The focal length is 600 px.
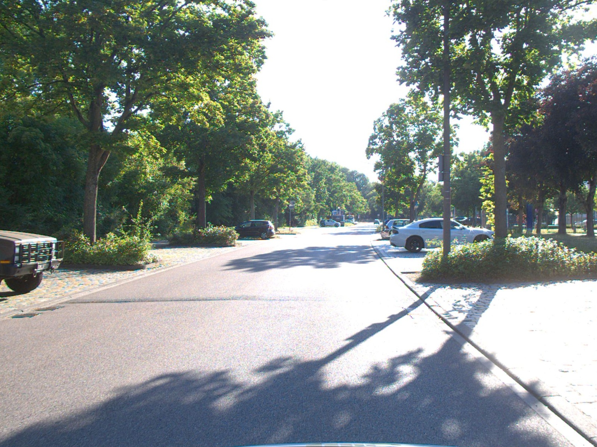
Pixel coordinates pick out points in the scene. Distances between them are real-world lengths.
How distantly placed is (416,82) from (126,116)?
10089mm

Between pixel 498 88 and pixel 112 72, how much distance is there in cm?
1003

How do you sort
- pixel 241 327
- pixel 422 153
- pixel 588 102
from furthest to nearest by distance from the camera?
pixel 422 153 > pixel 588 102 > pixel 241 327

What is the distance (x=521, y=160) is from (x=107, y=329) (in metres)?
43.2

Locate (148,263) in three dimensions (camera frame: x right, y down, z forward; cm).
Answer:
(-502, 128, 2037)

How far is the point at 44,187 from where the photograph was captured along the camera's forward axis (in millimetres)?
26659

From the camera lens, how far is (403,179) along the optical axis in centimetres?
4410

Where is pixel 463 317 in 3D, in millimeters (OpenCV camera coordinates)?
(2664, 1442, 9617)

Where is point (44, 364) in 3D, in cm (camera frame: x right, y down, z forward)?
(-279, 148, 676)

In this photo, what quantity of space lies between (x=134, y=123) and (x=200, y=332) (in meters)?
13.8

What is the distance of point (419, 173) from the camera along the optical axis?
44.0m

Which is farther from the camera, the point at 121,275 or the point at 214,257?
the point at 214,257

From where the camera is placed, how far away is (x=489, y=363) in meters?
6.72

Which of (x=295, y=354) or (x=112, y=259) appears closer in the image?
(x=295, y=354)

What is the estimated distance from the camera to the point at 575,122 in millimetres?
32506

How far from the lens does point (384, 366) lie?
655 cm

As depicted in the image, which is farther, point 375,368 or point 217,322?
point 217,322

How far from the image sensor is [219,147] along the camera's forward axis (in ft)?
115

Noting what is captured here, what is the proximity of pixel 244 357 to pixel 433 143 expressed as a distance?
3719 centimetres

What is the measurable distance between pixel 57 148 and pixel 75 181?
7.07 feet

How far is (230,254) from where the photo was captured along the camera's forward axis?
27909 mm

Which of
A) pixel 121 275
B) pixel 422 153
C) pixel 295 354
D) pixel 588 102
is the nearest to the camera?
pixel 295 354

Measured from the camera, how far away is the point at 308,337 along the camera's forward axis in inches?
322
